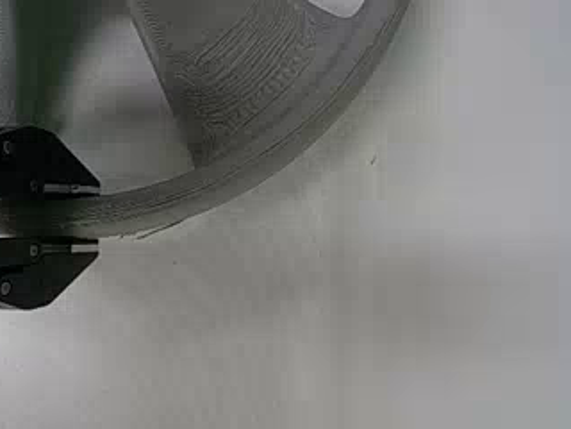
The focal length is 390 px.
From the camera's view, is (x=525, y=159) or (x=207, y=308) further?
(x=525, y=159)

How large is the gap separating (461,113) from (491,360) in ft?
0.412

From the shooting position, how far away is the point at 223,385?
0.601ft

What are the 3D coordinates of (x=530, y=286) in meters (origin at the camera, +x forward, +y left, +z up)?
(0.205, -0.124, -0.037)

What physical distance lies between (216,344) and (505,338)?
14.6cm

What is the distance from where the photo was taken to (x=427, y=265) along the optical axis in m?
0.198

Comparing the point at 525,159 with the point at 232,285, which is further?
the point at 525,159

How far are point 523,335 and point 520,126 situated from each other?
0.107 m

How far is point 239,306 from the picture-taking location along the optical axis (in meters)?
0.185

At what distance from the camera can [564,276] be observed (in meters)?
0.208

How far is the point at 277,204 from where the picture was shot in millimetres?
189

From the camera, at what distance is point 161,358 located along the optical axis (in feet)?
0.589

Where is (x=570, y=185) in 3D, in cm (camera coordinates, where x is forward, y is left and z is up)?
(20.9, -14.5, 1.5)

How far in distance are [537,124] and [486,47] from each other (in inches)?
1.87

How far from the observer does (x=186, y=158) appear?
171 mm

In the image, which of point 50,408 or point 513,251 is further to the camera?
point 513,251

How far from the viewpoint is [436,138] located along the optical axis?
0.200 meters

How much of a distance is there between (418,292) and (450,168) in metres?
0.064

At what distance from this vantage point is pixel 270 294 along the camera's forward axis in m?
0.187

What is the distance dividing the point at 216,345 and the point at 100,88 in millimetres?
133

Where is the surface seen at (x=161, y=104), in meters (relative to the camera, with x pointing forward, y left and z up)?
(0.173, 0.057, 0.050)
